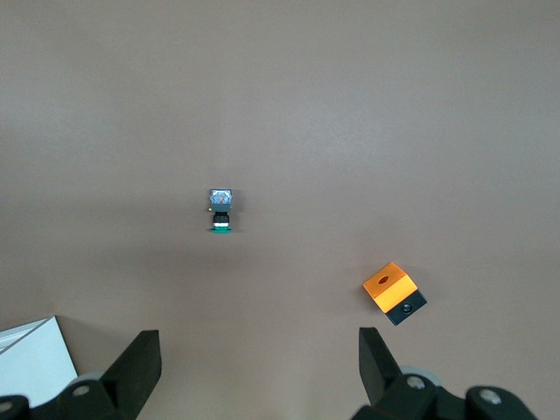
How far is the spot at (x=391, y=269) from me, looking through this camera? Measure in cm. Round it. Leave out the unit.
62
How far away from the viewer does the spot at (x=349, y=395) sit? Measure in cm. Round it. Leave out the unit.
68
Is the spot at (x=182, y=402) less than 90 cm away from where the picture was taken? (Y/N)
Y
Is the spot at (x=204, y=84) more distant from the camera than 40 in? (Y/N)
N
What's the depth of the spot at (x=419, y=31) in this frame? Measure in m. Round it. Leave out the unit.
0.58
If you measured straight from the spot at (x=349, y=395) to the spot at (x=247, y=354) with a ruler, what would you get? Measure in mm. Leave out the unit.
226
